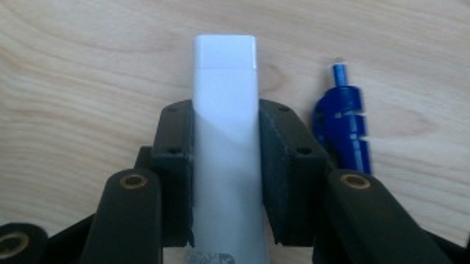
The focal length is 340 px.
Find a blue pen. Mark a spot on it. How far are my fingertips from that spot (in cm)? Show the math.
Where the fingertips would meet: pixel (217, 134), depth ~ 11.2 cm
Blue pen: pixel (337, 118), depth ~ 10.2 cm
Forward = object depth - fingertip depth = 10.2 - 11.2 = -1.0 cm
Right of the fingertips ~ 3.6 cm
Down from the fingertips ~ -0.5 cm
Distance = sqrt(forward**2 + right**2 + down**2) = sqrt((-1.0)**2 + 3.6**2 + (-0.5)**2) = 3.8 cm
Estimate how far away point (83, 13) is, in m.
0.132
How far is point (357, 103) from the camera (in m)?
0.102
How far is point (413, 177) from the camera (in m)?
0.106
